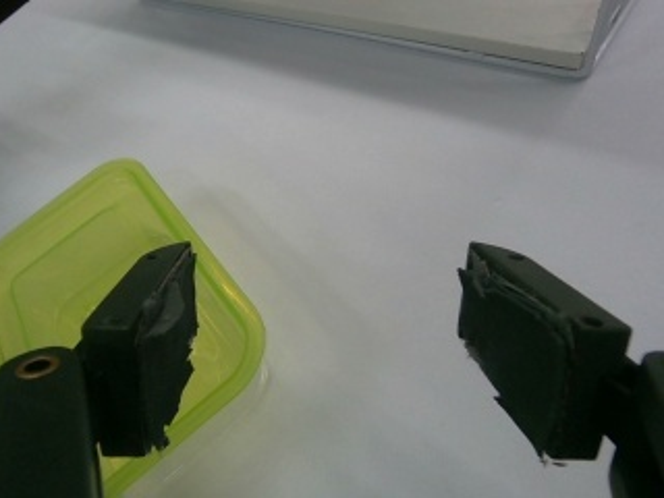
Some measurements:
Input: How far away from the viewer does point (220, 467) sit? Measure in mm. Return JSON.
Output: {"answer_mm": 187}
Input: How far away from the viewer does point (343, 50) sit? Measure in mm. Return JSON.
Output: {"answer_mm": 309}
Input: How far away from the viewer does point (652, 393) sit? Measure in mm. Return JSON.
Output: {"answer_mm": 66}
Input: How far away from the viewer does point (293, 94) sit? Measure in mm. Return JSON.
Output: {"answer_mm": 298}
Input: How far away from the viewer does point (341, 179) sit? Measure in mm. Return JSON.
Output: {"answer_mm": 252}
